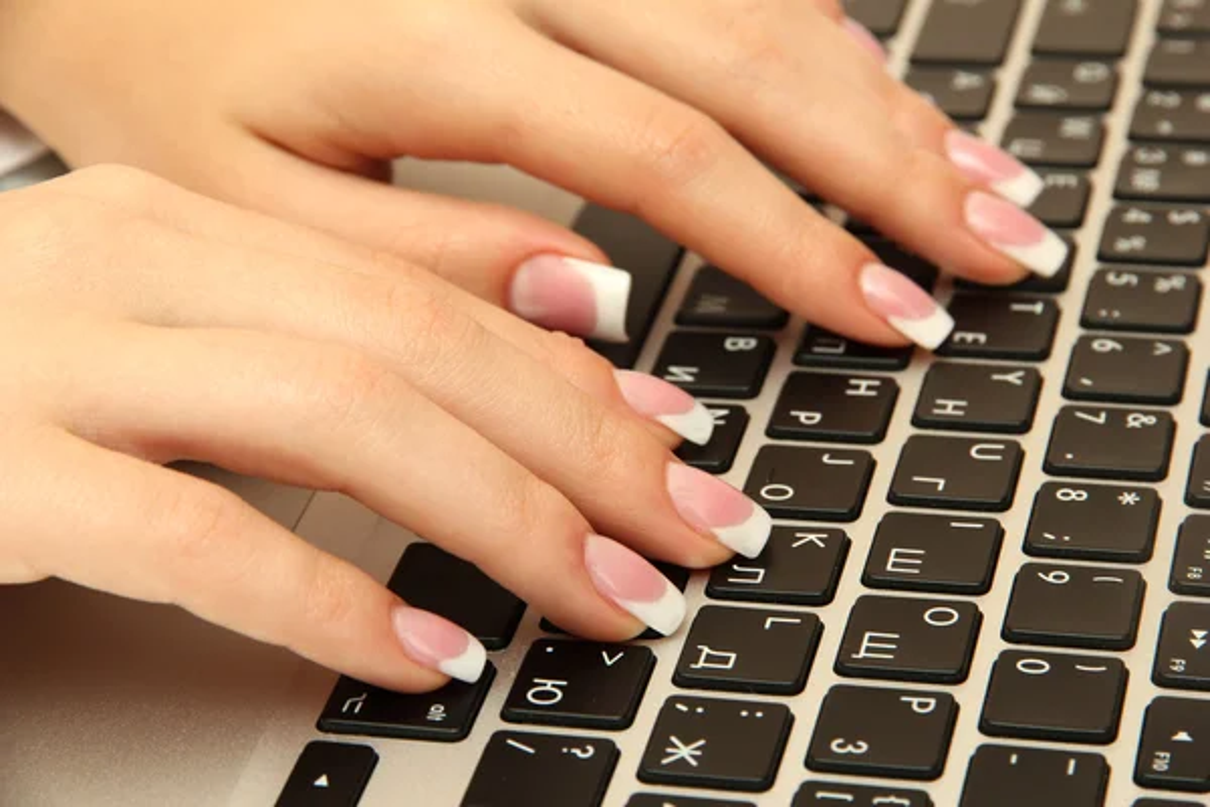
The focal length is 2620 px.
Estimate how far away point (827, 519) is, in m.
0.29
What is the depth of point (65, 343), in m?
0.28
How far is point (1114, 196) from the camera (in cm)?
33.3
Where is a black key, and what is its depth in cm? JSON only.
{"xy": [406, 711], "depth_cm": 27.2}
